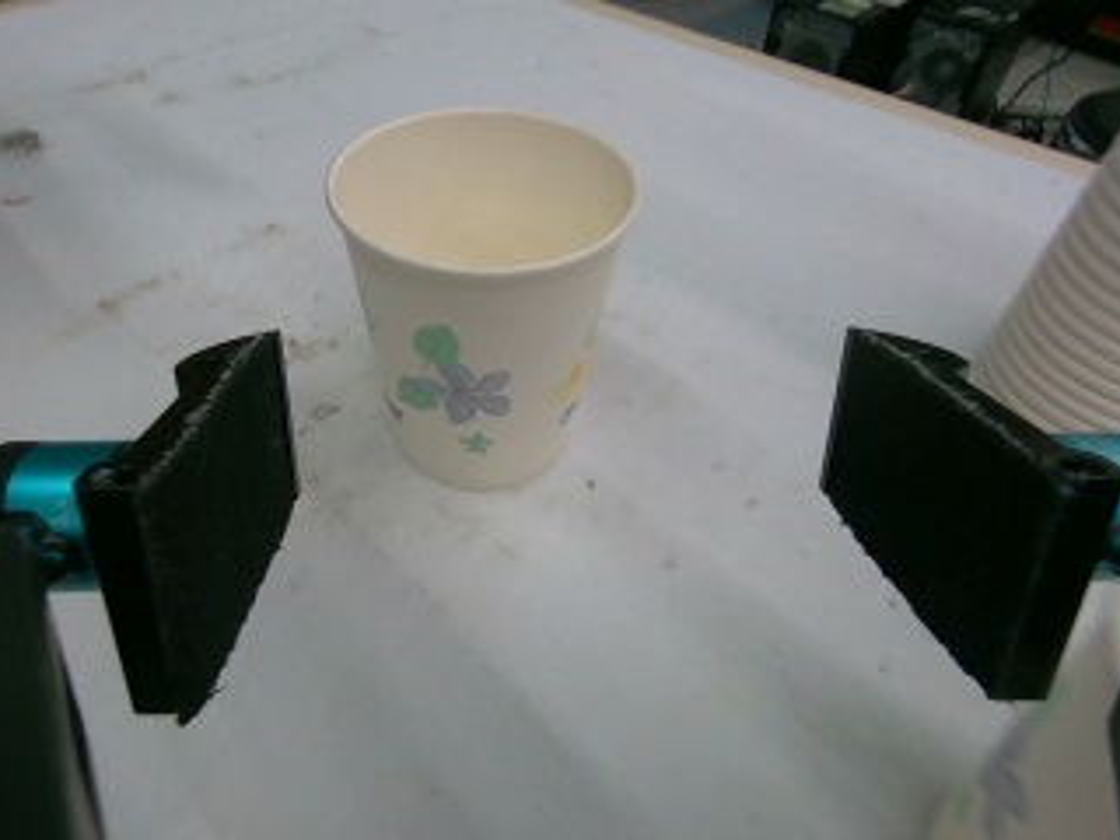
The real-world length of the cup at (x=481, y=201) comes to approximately 9.6cm.
